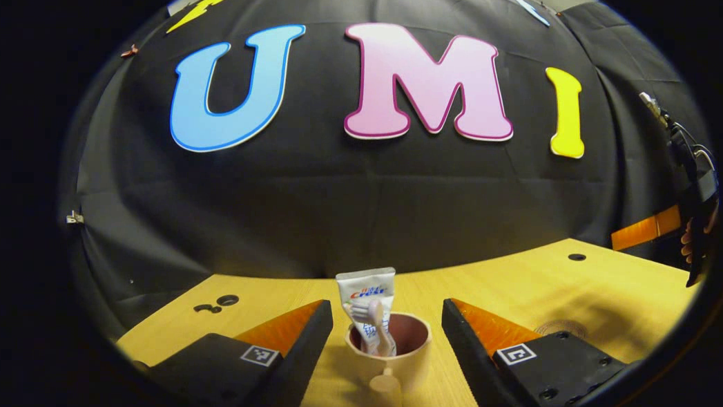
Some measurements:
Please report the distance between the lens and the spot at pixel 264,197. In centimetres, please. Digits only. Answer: 40.2
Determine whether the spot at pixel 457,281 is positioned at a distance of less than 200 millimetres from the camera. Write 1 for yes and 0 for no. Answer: 0
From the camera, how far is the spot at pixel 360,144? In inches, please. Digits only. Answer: 15.0
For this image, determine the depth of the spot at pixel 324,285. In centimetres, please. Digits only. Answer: 43.3
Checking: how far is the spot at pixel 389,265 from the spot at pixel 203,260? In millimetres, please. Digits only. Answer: 463
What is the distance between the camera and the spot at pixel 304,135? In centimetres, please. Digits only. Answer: 37.1
